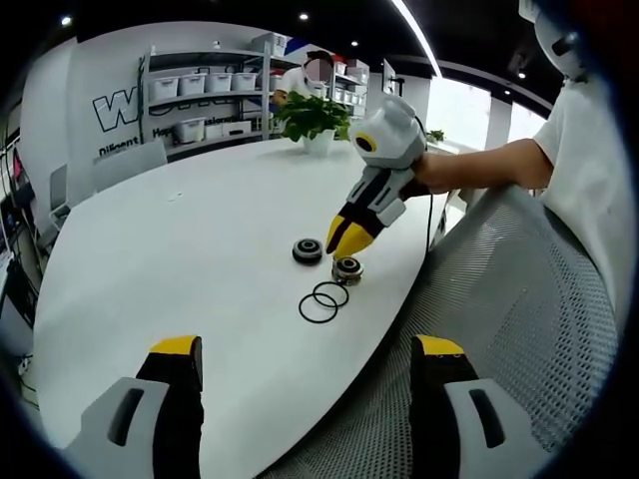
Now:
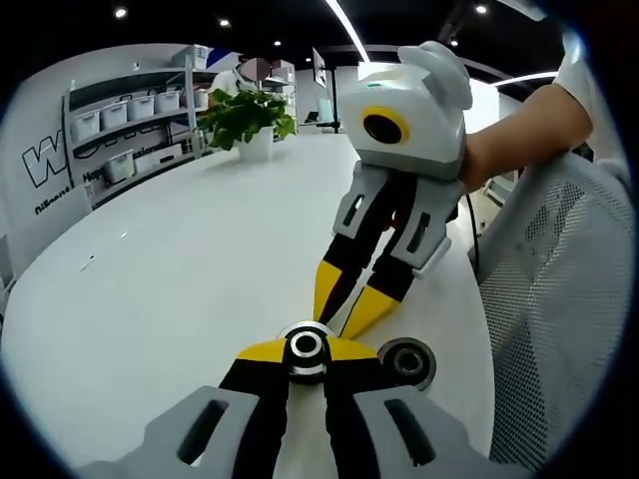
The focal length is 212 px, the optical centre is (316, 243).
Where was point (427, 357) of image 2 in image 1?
[359, 263]
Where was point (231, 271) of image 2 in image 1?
[283, 217]
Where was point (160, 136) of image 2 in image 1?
[232, 110]
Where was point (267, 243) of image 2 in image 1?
[307, 209]
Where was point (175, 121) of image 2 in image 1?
[248, 99]
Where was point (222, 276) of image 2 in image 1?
[277, 218]
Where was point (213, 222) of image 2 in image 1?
[277, 191]
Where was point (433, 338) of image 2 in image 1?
[374, 269]
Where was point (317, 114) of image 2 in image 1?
hidden
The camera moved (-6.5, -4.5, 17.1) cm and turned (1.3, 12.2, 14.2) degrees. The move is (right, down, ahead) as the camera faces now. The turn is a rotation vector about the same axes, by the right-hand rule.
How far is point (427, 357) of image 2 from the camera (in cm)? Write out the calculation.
In image 1: (359, 263)
Lens distortion: too large to triangulate
Estimated depth ≈ 10.6 cm
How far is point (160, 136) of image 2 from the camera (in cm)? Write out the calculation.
In image 1: (232, 110)
Lens distortion: too large to triangulate
Estimated depth ≈ 190.2 cm
